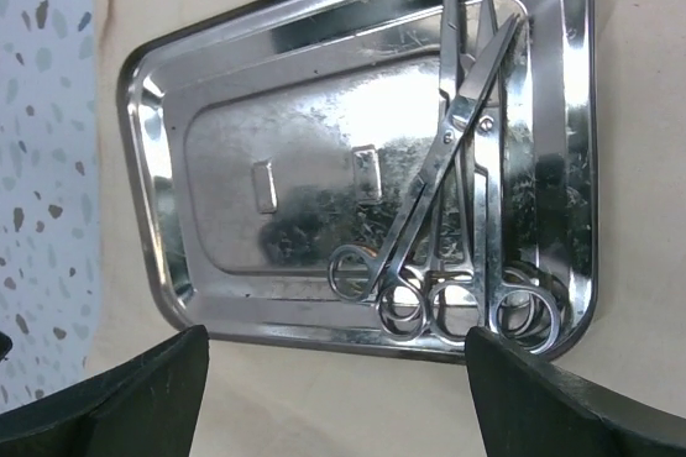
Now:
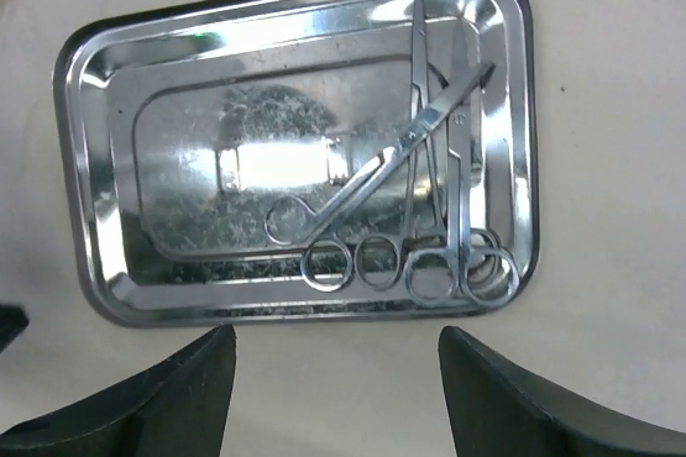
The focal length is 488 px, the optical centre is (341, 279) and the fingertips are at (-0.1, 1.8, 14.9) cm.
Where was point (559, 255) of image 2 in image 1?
out of view
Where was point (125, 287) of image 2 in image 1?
[190, 296]
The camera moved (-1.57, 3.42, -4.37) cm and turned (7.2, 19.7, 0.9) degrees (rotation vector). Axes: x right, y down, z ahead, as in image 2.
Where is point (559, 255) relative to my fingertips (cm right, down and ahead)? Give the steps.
Match in image 1: out of view, so can't triangulate
Estimated depth ≈ 23.4 cm
Right of the camera = (x - centre x) * depth / focal length = (559 - 341) * 23.4 / 488 = 10.5 cm
Down from the camera = (y - centre y) * depth / focal length = (255 - 279) * 23.4 / 488 = -1.2 cm
From the fingertips = (right, down, depth) - fingertips = (10.5, -1.2, 23.4) - (-0.1, 1.8, 14.9) = (10.6, -3.0, 8.5) cm
Would the fingertips close on that exact spot? no
